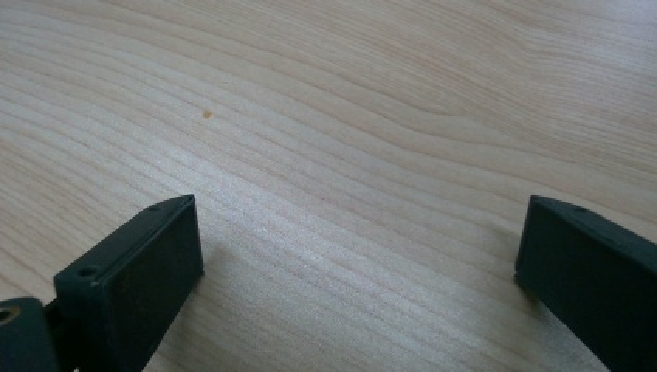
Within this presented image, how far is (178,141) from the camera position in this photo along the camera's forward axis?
0.118m

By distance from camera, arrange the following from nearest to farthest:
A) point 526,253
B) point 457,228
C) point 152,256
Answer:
point 152,256 → point 526,253 → point 457,228

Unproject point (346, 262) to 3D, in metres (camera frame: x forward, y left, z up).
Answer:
(0.099, -0.005, -0.023)

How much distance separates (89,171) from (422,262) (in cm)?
11.2

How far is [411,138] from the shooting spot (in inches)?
4.62

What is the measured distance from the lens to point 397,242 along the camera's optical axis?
0.101m

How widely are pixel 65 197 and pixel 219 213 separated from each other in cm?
5.1

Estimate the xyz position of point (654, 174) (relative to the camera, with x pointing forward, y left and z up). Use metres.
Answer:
(0.111, -0.108, 0.004)

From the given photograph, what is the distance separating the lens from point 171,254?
0.067 meters

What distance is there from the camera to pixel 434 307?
9.3 centimetres

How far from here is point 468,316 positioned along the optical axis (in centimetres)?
9.2

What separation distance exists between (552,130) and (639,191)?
0.104 feet

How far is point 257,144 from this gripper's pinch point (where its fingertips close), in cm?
3.9

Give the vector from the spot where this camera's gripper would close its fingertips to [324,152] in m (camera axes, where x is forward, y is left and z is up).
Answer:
(0.003, 0.010, 0.018)

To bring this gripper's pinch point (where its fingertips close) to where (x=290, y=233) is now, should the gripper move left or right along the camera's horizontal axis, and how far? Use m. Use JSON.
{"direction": "left", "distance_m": 0.020}

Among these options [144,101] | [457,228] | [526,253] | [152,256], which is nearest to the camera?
[152,256]

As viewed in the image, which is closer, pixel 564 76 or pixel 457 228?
pixel 457 228

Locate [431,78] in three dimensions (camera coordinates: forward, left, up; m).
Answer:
(0.129, -0.040, 0.041)

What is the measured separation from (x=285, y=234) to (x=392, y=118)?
5.6 centimetres

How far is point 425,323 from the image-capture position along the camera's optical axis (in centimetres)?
9.2

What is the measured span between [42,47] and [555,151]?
8.01 inches

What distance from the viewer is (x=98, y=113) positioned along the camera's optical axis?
123 millimetres

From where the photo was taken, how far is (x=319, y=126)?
120 mm

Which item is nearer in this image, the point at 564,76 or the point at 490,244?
the point at 490,244

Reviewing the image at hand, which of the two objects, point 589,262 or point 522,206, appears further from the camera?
point 522,206

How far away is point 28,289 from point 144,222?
2.49 inches

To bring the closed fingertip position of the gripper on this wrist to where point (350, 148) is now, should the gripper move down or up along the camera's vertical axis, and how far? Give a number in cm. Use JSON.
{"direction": "up", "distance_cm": 1.9}
